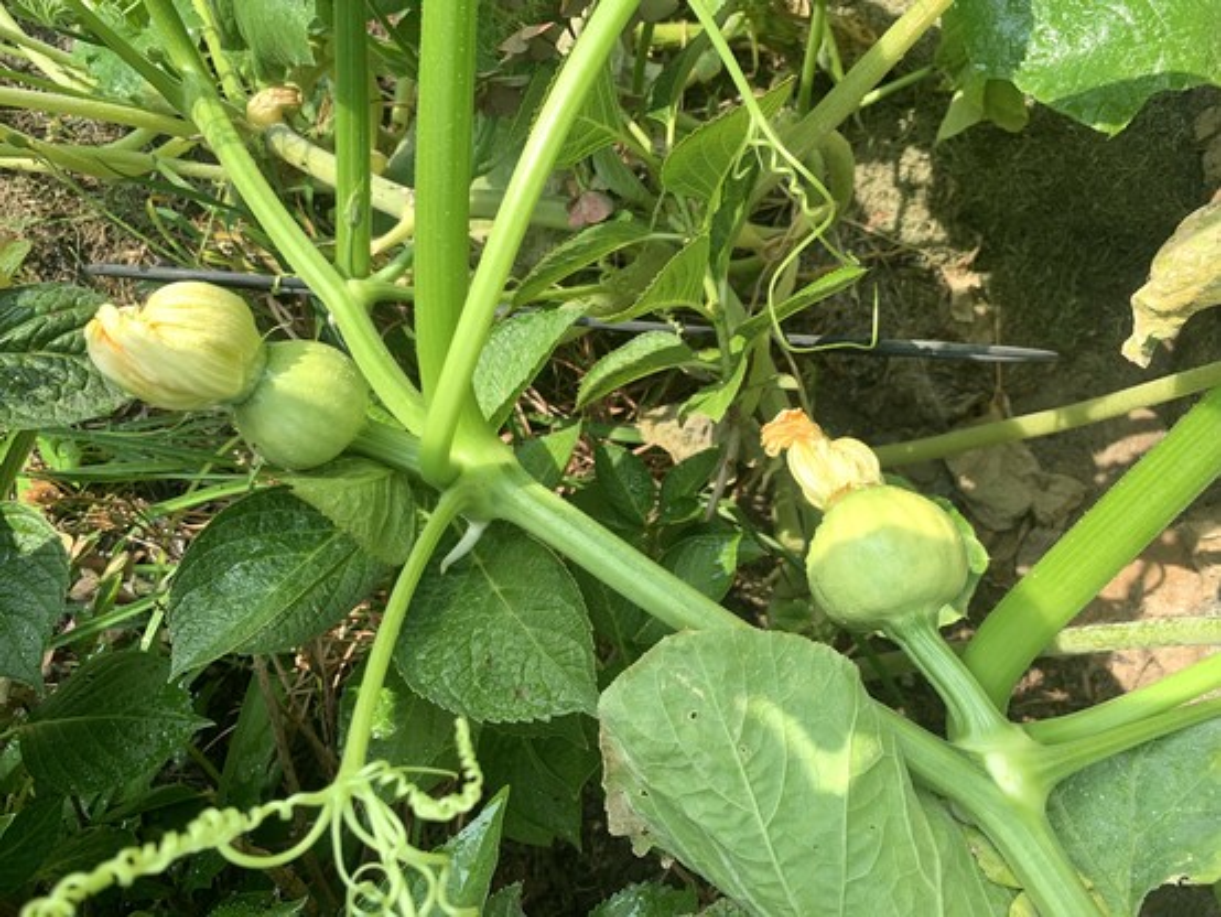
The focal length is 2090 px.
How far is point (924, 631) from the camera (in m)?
0.75
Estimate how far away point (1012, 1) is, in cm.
76.7
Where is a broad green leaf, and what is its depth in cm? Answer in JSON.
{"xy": [263, 580], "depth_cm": 77.7}
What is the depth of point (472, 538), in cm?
78.9
